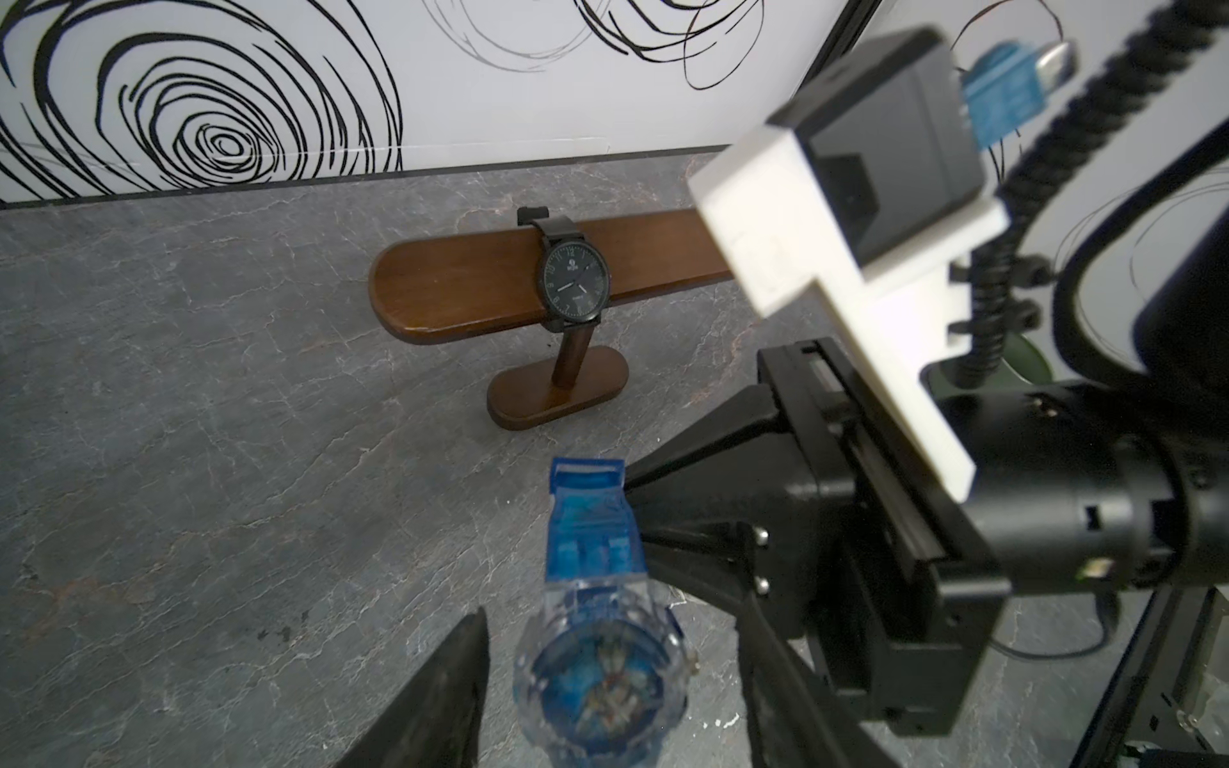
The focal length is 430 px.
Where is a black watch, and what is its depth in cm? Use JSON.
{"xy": [573, 273], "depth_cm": 22.7}
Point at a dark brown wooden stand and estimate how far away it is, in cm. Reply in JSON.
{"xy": [450, 289], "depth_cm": 20.6}
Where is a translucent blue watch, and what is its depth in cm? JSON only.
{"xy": [603, 654], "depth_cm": 8.7}
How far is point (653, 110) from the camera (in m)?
0.585
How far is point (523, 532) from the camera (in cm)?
30.9
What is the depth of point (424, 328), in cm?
19.9
